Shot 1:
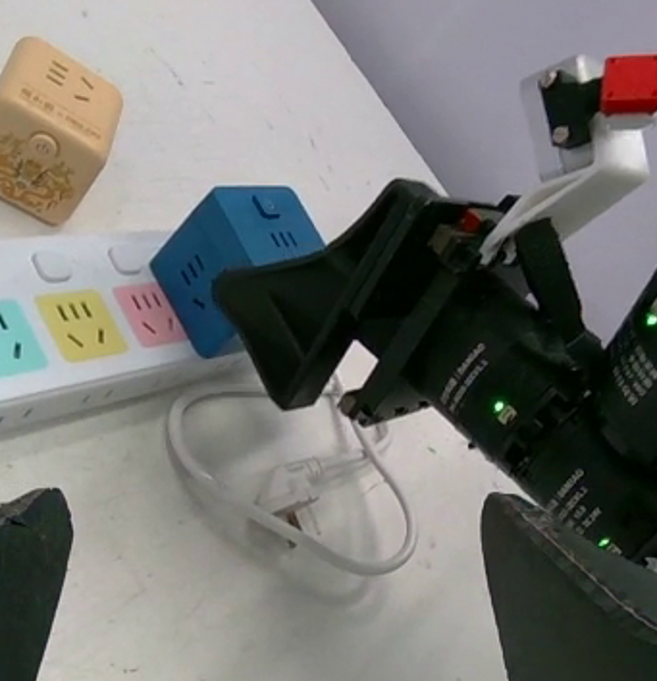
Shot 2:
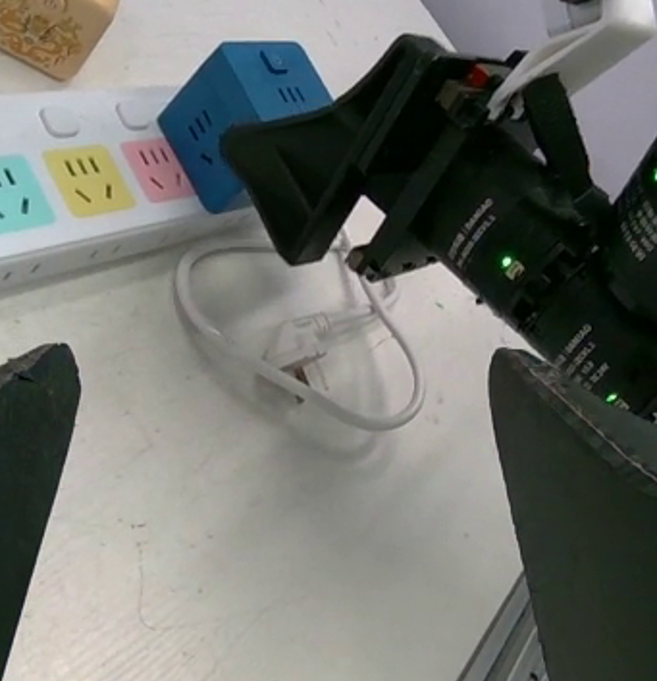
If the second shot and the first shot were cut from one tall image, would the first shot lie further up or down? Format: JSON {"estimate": "up"}
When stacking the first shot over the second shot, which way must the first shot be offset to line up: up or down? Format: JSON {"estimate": "up"}
